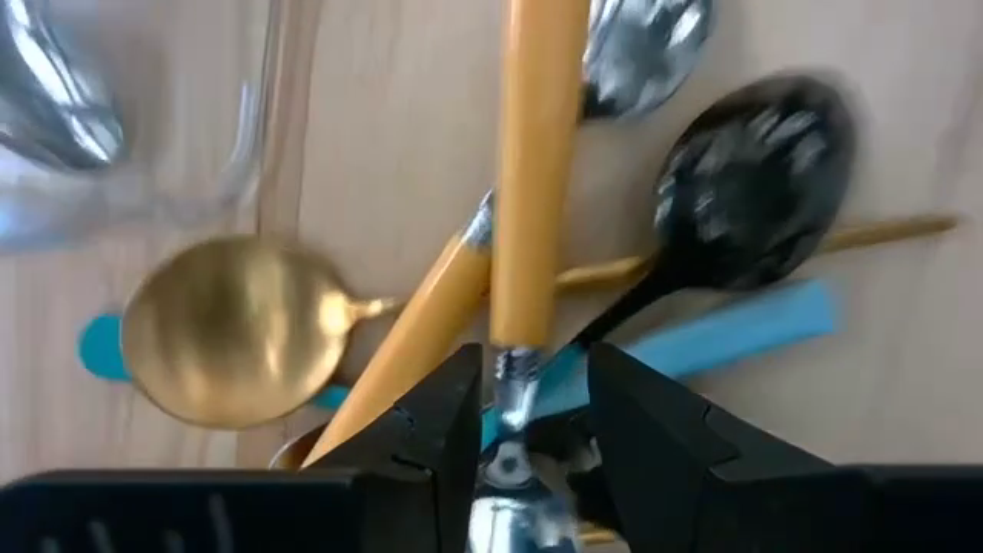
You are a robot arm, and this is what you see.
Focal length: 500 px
Q: For the hand to aim right at the orange-handled spoon located at <535, 183>, up or down according to its camera? Tell me briefly.
A: Go up to aim at the orange-handled spoon located at <535, 183>.
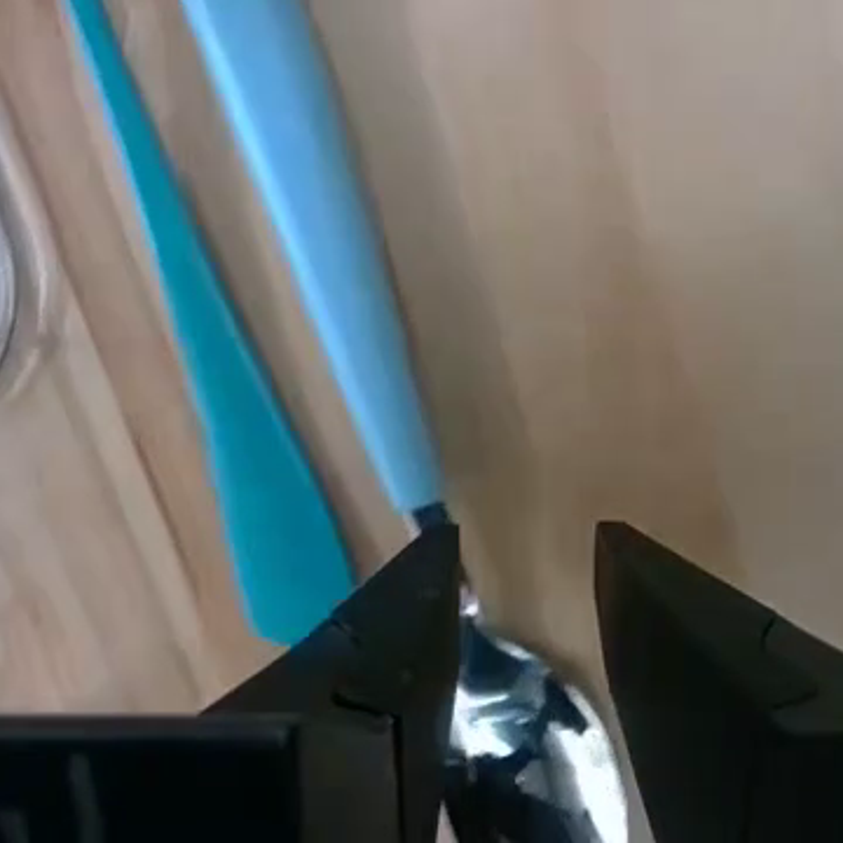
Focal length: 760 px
Q: For the hand to aim right at the light-blue-handled spoon located at <343, 305>, up or down according to its camera? Tell me briefly.
A: Go up to aim at the light-blue-handled spoon located at <343, 305>.
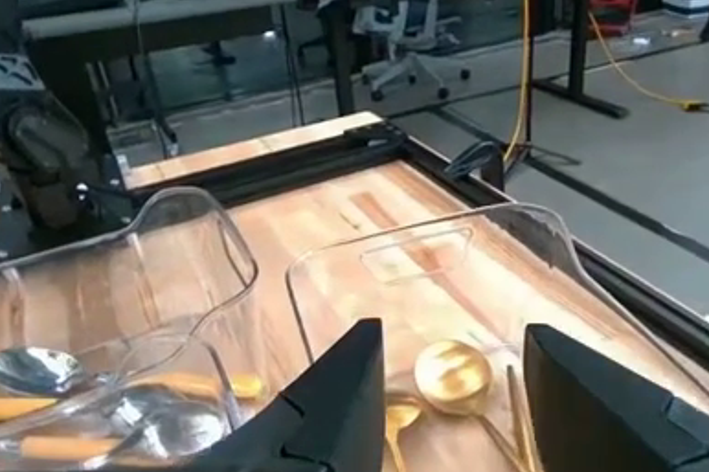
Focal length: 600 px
Q: For the hand to aim right at the round gold bowl located at <450, 377>, up or down according to its camera? Tell me briefly.
A: Go down to aim at the round gold bowl located at <450, 377>.
